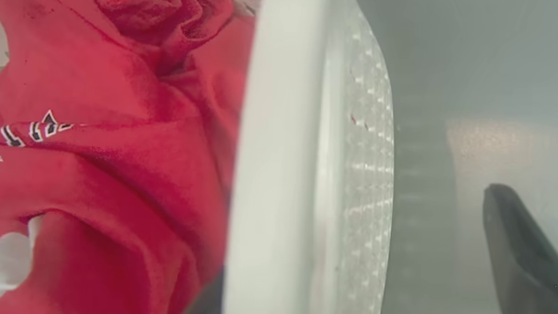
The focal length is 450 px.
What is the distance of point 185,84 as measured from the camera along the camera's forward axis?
0.621 ft

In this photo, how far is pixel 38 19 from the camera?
191 millimetres

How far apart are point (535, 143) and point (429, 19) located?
0.070 m

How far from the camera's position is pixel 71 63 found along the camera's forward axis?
187 millimetres

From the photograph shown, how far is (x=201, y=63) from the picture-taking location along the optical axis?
18.3 centimetres

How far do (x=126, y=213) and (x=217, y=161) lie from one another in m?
0.035

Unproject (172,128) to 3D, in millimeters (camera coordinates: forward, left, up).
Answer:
(172, 37, 10)

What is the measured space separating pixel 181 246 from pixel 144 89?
0.189ft

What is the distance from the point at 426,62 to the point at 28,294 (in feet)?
0.514

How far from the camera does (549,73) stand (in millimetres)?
162

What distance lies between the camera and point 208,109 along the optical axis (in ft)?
0.595

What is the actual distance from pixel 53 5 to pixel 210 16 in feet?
0.186

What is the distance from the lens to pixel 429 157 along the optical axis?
0.180 metres

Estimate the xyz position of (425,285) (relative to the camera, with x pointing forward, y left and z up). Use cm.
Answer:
(17.7, -5.9, -5.3)

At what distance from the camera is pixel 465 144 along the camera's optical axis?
0.173 metres

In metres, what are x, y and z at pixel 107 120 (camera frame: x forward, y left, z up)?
(0.182, 0.061, 0.013)

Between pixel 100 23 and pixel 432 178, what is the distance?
14.0cm

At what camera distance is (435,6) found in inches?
7.27
